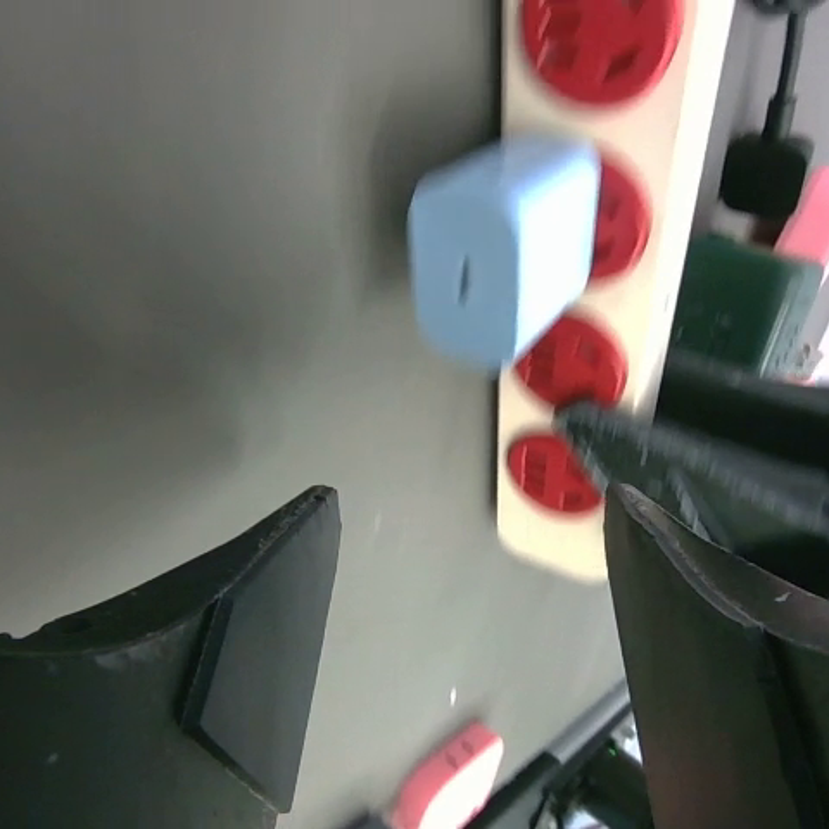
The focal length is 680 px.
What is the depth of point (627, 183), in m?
0.162
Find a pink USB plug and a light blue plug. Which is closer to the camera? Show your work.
Pink USB plug: pixel (446, 790), depth ≈ 31.0 cm
Light blue plug: pixel (503, 216), depth ≈ 13.3 cm
Compare the depths: 13.3 < 31.0
Answer: light blue plug
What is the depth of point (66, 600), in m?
0.136
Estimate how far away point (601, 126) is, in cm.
15.8
